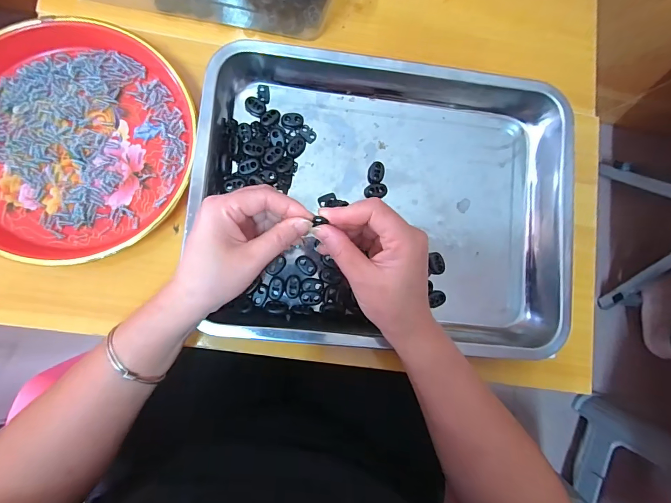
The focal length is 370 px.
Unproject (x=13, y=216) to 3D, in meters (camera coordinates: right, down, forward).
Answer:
(-0.292, -0.032, 0.320)

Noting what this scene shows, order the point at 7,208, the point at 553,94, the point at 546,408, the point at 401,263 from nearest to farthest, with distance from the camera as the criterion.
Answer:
1. the point at 401,263
2. the point at 7,208
3. the point at 553,94
4. the point at 546,408

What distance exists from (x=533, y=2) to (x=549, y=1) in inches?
0.82

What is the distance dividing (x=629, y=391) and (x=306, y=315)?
121.5 cm

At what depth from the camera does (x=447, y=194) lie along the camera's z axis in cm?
39.2

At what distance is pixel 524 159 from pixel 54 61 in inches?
19.05

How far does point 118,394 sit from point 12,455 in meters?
0.067

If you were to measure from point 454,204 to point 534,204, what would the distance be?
8.2cm

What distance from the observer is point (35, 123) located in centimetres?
32.7

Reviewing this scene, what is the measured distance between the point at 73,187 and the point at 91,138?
5.0 centimetres

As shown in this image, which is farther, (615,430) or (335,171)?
(615,430)

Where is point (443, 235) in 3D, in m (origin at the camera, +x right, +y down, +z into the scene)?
(0.109, -0.017, 0.387)

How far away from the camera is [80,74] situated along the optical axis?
33.6 centimetres

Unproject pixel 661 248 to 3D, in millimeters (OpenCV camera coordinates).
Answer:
(779, -11, 945)

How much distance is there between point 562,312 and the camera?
367 mm

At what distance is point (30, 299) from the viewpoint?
31.4cm

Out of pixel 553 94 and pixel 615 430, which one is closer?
pixel 553 94

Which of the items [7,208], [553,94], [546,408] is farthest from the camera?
[546,408]

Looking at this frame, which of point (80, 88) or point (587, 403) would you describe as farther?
point (587, 403)

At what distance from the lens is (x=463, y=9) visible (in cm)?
42.7

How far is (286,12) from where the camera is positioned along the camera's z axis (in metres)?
0.362

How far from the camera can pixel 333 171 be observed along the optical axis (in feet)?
1.221

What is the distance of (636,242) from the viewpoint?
100.8 cm
